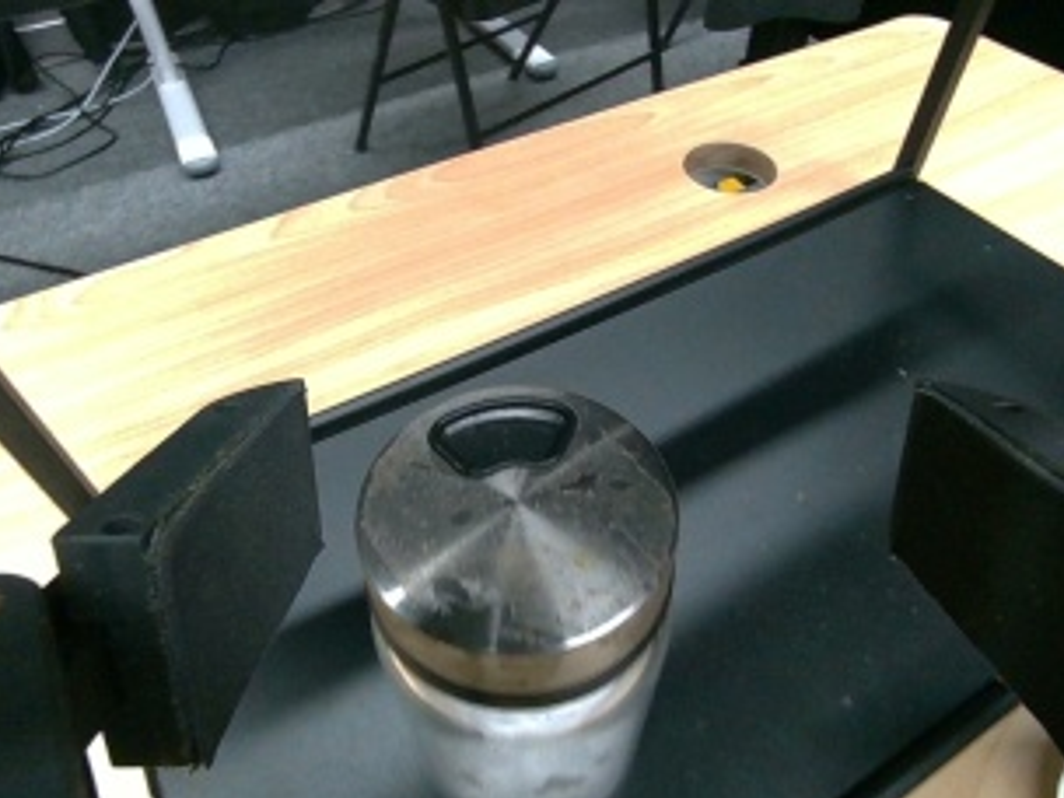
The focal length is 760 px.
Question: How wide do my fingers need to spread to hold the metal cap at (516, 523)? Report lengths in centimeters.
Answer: roughly 5.0 cm

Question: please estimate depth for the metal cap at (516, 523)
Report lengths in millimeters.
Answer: roughly 123 mm

